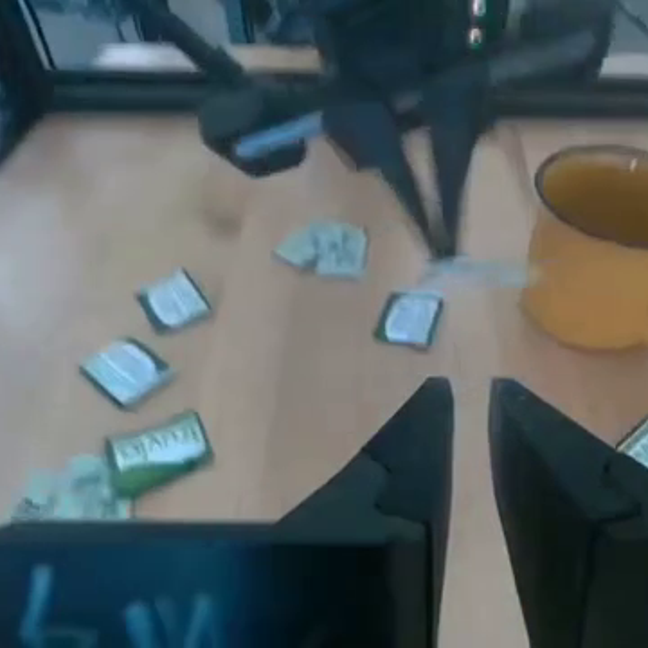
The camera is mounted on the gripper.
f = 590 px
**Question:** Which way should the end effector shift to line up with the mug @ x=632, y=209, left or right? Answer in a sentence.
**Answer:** The lateral correction needed for the mug @ x=632, y=209 is to the right.

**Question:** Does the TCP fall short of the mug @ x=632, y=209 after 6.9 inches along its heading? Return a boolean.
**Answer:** True

